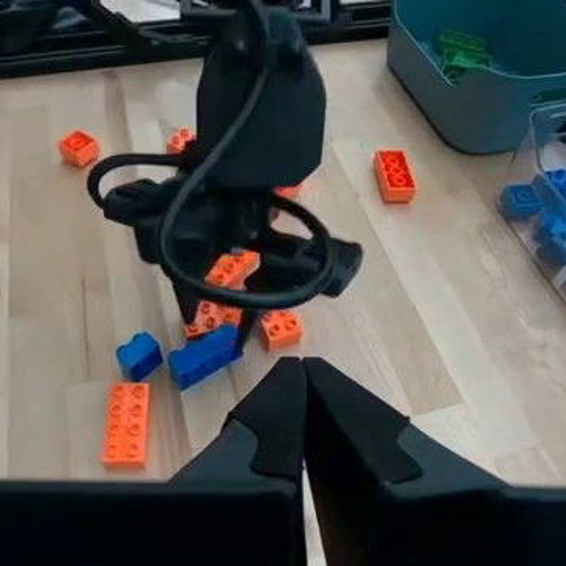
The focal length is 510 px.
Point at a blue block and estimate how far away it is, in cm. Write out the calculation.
Position in the image: (137, 354)
Edge pixels: (123, 369), (156, 343)
Span in the image = √((156 − 123)² + (369 − 343)²) = 42 px
True span ≈ 3.4 cm
Depth = focal length × true span ÷ span in the image = 510 × 3.4 ÷ 42 = 41.3 cm
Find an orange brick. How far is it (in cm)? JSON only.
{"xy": [77, 147], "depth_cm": 56.9}
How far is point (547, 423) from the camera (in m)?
0.43
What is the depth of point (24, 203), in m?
0.55
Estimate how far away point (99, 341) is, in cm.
45.7
